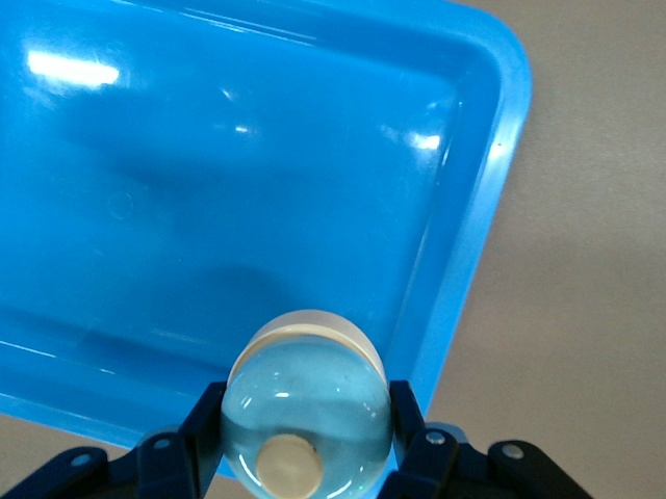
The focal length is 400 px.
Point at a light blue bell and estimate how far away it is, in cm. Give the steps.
Location: (306, 417)
Endpoints: (222, 404), (390, 404)
Size in pixels = 390 - 222 = 168 px
Actual size ~ 5.5 cm
Depth = focal length * actual size / size in pixels = 400 * 5.5 / 168 = 13.1 cm
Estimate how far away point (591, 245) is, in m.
0.218
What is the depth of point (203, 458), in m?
0.123
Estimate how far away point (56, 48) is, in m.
0.216
